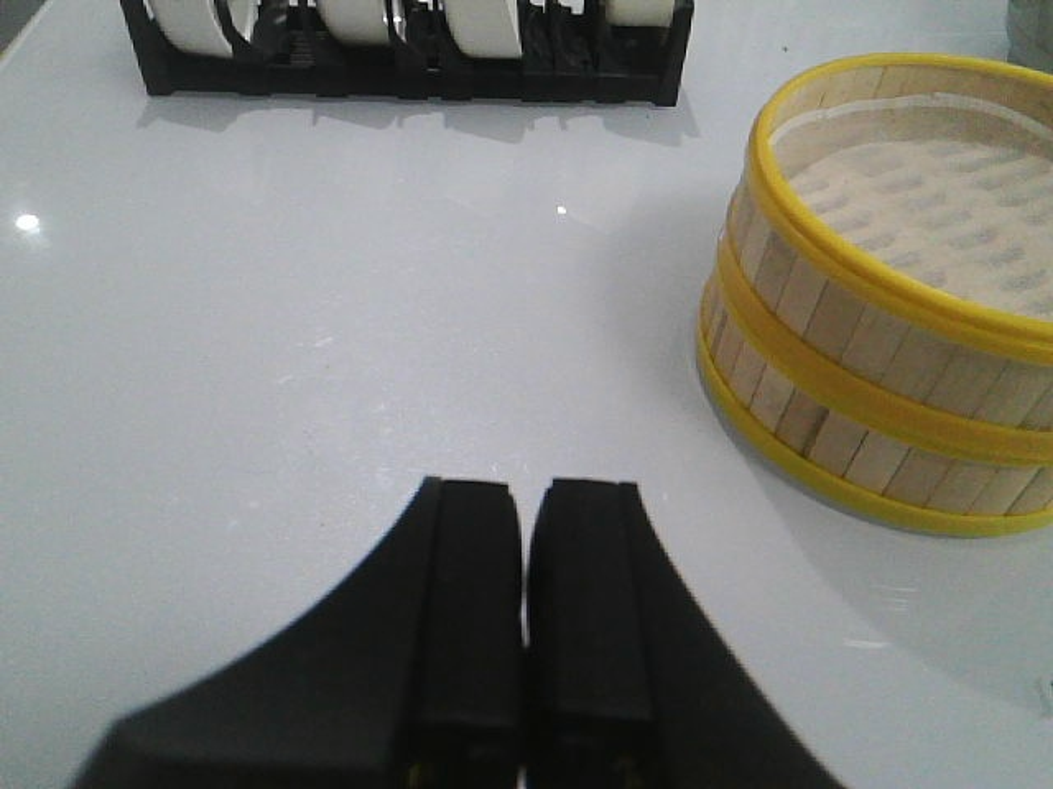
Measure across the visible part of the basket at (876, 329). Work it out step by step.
Actual span: about 23.7 cm
Opposite edges: (875, 56), (875, 516)
Span in the image = 516 - 56 = 460 px
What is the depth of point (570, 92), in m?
0.621
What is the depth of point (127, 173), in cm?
53.6
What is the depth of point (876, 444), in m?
0.351
